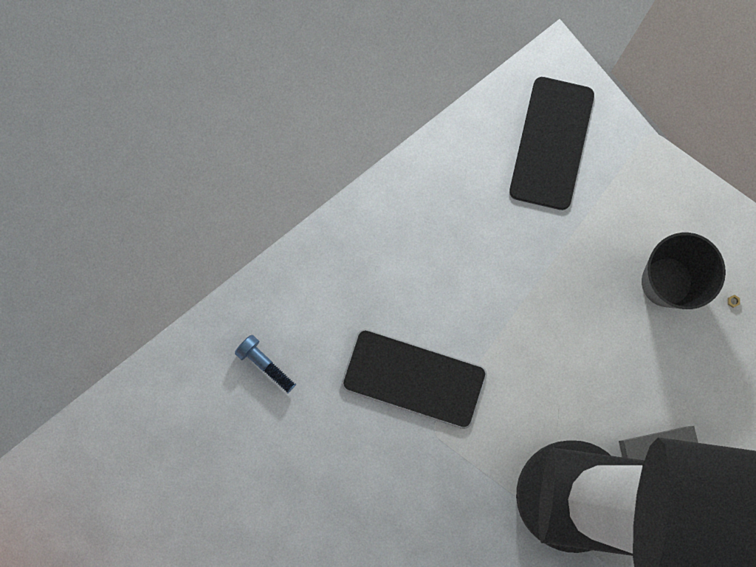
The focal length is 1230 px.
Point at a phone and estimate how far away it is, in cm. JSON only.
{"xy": [414, 379], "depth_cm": 142.3}
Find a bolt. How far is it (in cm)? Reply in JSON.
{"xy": [263, 362], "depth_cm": 141.1}
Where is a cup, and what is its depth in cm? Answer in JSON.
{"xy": [684, 272], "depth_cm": 144.3}
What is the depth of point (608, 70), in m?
2.33
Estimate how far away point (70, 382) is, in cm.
224.8
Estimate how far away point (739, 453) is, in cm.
75.5
